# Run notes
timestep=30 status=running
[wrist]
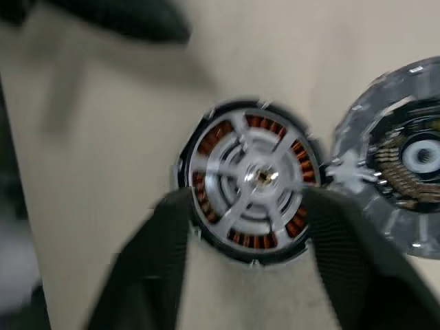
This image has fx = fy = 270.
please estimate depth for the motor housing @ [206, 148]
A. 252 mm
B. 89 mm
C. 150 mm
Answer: C
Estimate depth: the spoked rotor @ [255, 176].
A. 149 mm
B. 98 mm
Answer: A
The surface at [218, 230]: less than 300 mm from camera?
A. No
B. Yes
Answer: B
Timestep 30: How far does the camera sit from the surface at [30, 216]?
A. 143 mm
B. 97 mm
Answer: A
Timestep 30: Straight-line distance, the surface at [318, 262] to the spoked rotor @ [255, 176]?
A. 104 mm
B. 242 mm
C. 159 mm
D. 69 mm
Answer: D
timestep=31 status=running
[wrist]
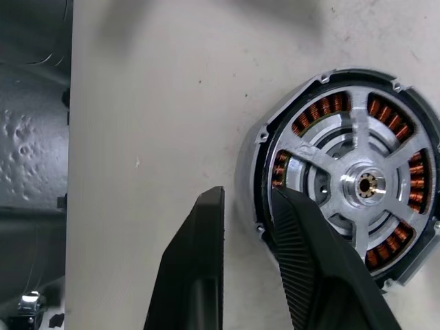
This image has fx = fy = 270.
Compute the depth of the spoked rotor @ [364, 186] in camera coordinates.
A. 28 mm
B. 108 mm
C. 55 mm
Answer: B
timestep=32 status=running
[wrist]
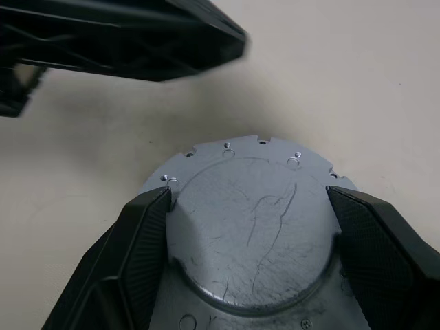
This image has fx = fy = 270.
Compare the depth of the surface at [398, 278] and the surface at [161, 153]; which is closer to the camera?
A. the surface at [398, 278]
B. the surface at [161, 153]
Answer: A
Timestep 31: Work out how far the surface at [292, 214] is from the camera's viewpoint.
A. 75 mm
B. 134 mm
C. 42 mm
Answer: A
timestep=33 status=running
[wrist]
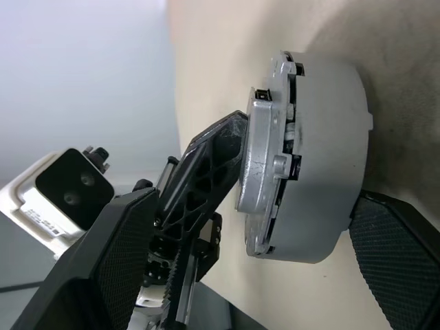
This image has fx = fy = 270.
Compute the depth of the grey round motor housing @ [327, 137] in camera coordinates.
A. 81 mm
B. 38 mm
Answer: A
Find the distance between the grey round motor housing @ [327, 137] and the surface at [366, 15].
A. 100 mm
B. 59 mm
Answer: B
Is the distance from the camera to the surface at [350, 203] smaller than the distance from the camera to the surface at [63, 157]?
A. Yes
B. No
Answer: A
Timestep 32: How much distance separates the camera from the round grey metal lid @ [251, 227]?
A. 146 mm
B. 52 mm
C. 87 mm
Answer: C
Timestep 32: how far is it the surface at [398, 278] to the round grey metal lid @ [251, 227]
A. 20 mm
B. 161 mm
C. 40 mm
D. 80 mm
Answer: C
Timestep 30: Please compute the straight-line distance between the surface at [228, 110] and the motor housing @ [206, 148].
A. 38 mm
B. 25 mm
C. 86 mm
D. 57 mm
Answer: B
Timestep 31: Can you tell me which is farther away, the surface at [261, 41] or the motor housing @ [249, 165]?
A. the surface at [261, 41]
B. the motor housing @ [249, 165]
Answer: A
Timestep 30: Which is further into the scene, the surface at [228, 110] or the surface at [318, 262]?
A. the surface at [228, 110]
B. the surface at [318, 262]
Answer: A
